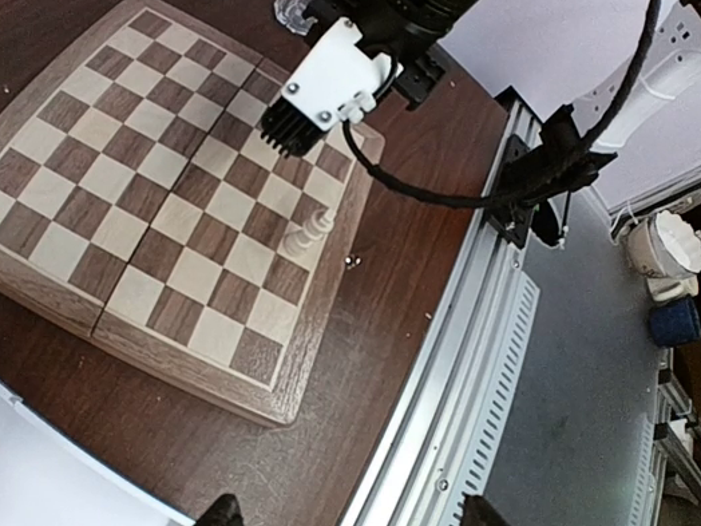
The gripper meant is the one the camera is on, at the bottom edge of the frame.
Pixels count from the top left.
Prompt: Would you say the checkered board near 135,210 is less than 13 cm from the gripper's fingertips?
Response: No.

